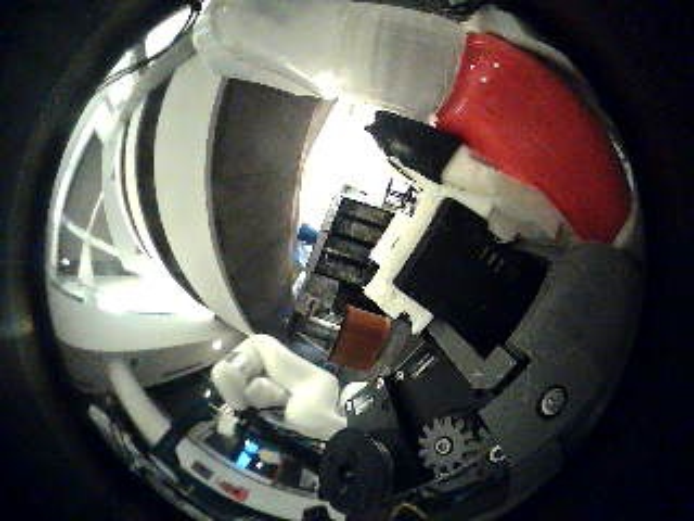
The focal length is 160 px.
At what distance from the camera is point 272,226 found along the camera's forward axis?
92.25 inches

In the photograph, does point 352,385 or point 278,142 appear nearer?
point 352,385

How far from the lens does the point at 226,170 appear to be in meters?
1.173

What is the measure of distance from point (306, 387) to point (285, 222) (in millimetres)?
2668

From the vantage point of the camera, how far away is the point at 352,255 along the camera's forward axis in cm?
380.4

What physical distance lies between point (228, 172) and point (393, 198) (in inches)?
148.37

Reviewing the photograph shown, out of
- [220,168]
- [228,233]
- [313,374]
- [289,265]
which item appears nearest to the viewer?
[313,374]

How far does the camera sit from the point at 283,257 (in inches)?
120.28

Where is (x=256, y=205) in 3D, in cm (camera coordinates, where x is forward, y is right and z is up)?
(182.3, -108.5, 63.4)

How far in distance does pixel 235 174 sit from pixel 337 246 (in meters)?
2.715

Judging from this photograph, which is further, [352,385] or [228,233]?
[228,233]

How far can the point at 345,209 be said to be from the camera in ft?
12.323

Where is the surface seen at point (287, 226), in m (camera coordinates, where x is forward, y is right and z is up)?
(2.769, -1.018, 0.525)

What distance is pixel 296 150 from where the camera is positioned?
2013mm

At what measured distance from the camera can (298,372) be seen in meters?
0.301

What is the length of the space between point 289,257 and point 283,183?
1622mm

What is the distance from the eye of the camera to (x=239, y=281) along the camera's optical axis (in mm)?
2027

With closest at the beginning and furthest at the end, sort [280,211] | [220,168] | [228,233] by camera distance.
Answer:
[220,168]
[228,233]
[280,211]

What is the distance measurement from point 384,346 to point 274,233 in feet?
8.820

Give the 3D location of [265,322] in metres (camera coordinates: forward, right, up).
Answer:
(3.237, -1.742, -1.429)

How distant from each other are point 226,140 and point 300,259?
3.524 m

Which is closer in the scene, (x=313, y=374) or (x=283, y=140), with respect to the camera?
(x=313, y=374)

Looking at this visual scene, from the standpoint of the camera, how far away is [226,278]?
5.782ft
